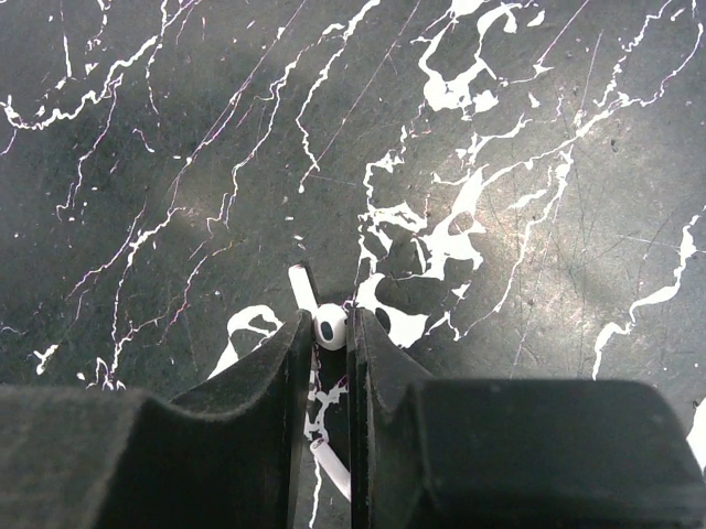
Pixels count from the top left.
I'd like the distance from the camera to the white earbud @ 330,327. Approximately 14.8 centimeters.
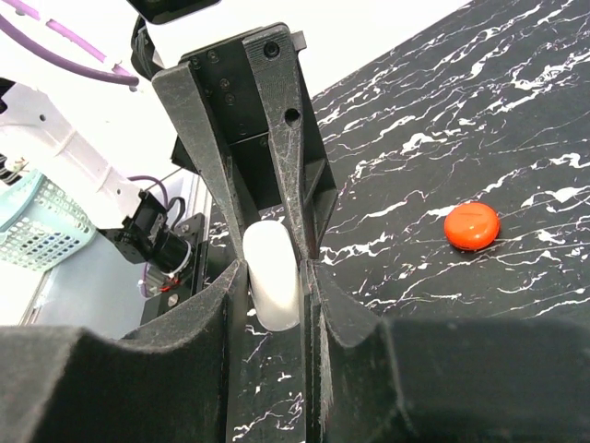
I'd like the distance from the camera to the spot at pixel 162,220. Approximately 54.5 centimeters.
